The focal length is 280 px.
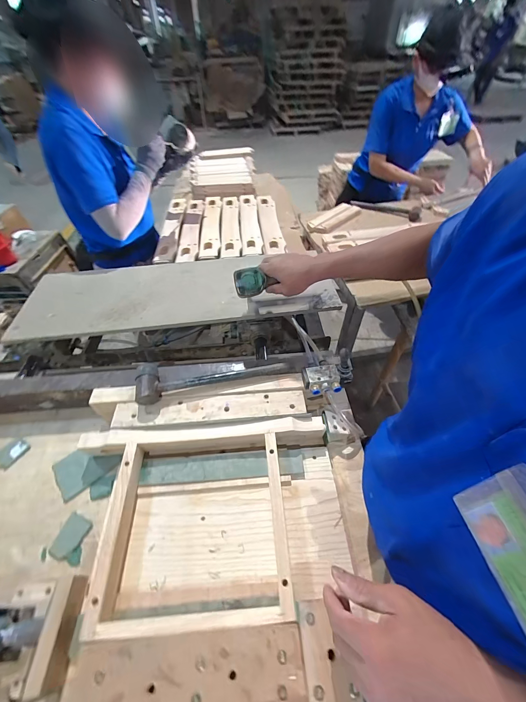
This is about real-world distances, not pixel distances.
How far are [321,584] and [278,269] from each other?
1.810 feet

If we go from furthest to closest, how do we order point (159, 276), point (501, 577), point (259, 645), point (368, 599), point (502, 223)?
point (159, 276)
point (259, 645)
point (368, 599)
point (502, 223)
point (501, 577)

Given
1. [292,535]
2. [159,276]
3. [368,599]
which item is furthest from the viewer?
[159,276]

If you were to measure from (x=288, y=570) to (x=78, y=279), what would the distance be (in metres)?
0.868

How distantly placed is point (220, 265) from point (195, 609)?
0.765m

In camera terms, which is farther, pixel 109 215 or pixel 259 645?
pixel 109 215

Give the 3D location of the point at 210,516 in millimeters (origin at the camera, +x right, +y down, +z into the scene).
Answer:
(-96, 300, 511)

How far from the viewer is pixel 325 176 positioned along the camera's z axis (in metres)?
2.480

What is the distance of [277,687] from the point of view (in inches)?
13.38

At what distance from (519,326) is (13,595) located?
0.756m

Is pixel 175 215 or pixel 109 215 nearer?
pixel 109 215

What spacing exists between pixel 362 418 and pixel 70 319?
4.547ft

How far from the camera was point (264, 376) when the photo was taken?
0.627m

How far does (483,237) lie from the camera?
0.252m

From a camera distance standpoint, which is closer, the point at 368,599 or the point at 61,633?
the point at 368,599

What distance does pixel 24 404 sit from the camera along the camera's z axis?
0.650 m

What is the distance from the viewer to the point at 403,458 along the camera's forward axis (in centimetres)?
34.6

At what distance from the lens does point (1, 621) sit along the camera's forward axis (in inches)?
15.73

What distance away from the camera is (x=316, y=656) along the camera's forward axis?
1.144 feet

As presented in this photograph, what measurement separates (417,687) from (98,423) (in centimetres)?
67.3

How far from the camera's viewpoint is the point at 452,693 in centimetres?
23.2

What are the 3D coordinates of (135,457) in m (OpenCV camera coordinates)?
(-0.243, 0.203, 0.537)

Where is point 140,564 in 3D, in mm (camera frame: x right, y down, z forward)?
(-205, 355, 470)
